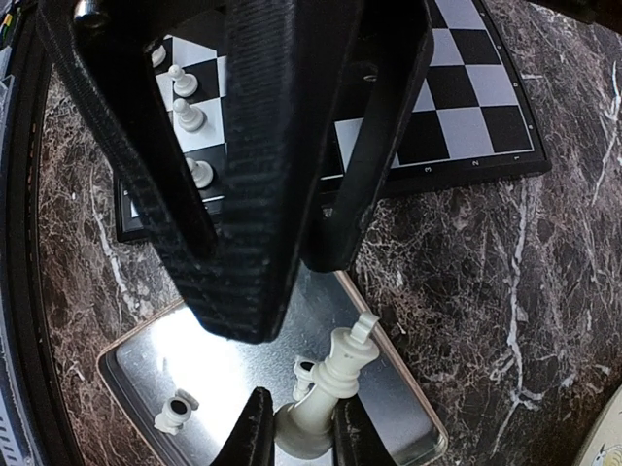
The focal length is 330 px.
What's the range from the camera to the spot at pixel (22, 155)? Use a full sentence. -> In this image, the depth of the spot at pixel (22, 155) is roughly 21.5cm.
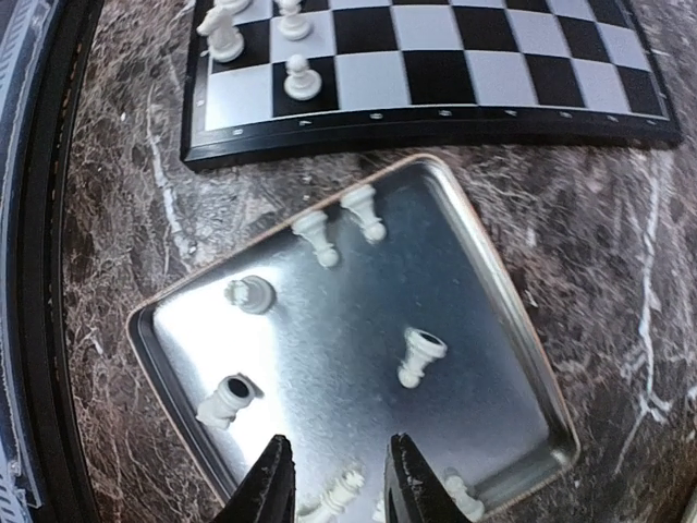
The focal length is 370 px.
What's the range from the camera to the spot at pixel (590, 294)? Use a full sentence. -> In this image, the depth of the spot at pixel (590, 294) is roughly 16.0cm.
